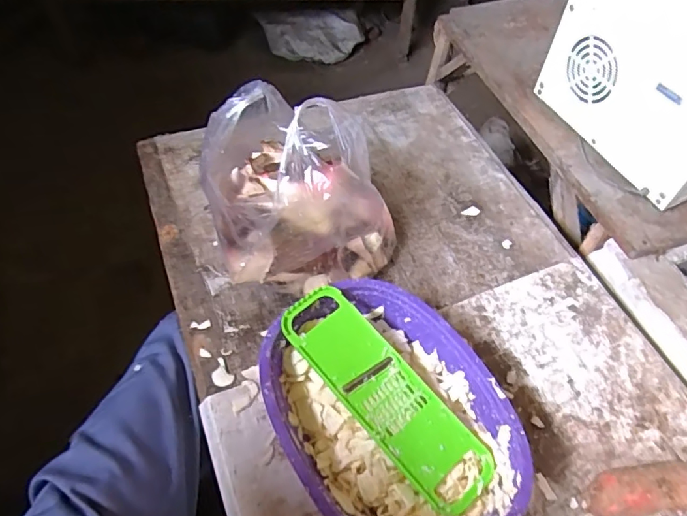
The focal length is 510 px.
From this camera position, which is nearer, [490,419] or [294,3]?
[490,419]

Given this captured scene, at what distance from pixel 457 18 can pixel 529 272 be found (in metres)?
0.640

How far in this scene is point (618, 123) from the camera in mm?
756

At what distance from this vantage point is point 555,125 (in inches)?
33.46

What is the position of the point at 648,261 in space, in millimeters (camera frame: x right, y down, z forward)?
(435, 5, 702)

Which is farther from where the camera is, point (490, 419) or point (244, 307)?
point (244, 307)

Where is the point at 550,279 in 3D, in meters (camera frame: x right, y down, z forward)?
(0.289, 0.031, 0.694)

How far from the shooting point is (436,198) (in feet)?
2.545

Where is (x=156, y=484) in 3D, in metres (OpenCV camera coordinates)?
(-0.195, 0.238, 0.544)

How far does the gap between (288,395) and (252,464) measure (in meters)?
0.079

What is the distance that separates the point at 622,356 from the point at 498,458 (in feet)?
0.799

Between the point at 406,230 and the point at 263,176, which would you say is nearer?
the point at 263,176

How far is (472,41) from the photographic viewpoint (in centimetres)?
102.5

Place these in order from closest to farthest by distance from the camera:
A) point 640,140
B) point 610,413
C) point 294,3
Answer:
1. point 610,413
2. point 640,140
3. point 294,3

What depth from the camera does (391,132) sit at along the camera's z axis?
870 mm

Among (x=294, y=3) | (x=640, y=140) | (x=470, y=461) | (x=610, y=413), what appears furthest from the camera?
(x=294, y=3)

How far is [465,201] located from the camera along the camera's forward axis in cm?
77.2

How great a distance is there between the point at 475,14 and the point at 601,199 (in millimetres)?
568

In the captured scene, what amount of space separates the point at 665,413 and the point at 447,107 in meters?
0.598

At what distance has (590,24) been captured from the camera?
29.04 inches

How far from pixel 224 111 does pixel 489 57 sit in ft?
2.253

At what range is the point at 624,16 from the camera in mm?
692

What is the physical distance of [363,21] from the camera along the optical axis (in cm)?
210.0
